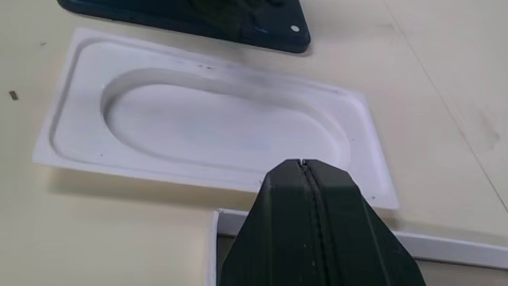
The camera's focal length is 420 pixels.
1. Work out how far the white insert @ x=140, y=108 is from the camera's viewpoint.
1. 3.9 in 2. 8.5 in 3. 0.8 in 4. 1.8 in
2
